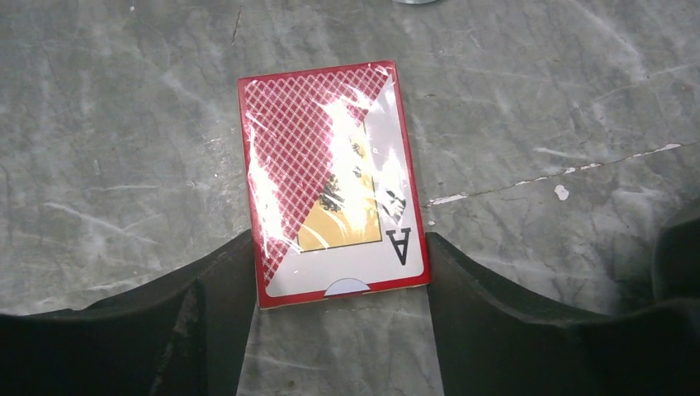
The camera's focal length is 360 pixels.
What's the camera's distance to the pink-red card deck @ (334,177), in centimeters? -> 13.7 cm
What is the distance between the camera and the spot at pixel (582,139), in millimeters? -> 163 mm
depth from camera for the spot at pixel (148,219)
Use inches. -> 6.1 in
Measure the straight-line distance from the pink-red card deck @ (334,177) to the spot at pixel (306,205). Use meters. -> 0.015 m
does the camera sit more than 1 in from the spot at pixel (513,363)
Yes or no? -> Yes
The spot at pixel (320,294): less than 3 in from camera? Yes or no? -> No
